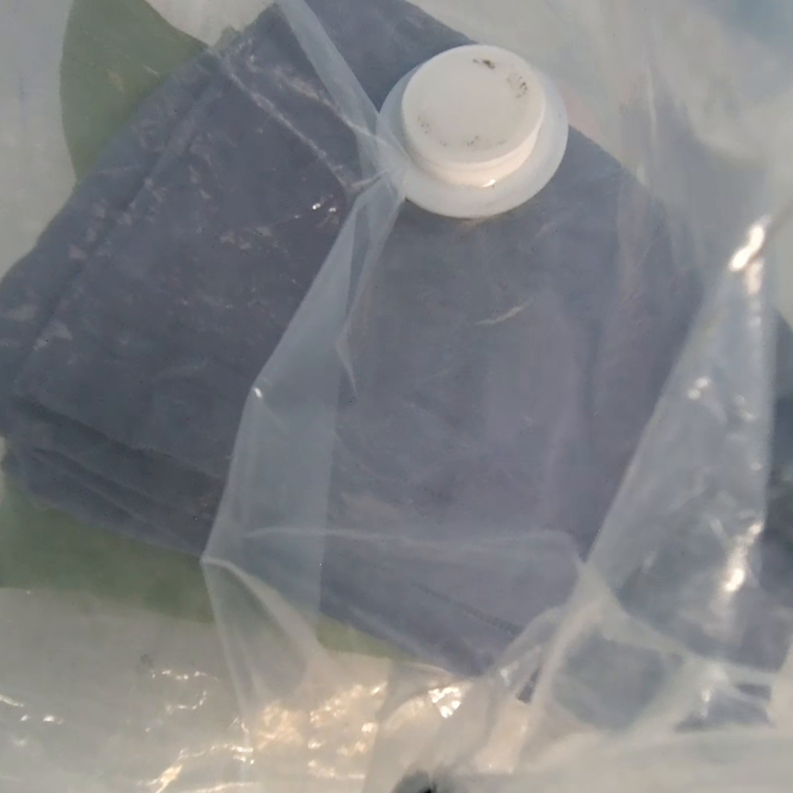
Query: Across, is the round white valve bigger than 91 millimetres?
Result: no
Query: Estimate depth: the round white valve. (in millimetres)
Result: 153
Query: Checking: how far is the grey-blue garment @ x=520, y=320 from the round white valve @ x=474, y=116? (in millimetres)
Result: 60
